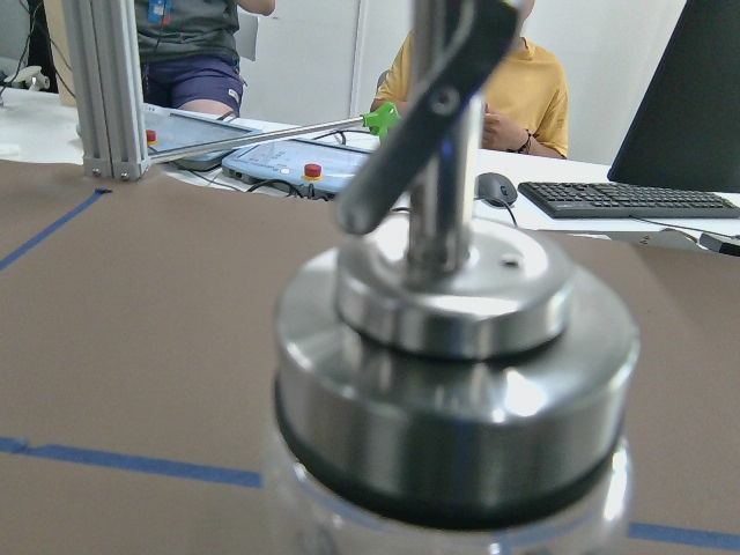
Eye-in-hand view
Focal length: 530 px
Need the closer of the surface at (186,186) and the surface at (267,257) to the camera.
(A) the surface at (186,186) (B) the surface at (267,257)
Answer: (B)
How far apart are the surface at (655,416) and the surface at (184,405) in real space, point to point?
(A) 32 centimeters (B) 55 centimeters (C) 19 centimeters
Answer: (A)
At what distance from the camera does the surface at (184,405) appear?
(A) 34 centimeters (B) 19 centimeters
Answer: (A)
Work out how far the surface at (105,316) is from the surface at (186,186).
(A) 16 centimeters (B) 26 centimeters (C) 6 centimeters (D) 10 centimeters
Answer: (B)
